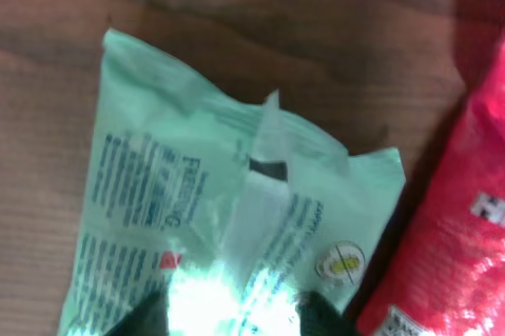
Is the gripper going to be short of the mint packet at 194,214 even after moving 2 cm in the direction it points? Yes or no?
no
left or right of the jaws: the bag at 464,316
right
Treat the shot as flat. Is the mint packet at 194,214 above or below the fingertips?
above
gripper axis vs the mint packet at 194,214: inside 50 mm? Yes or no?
yes
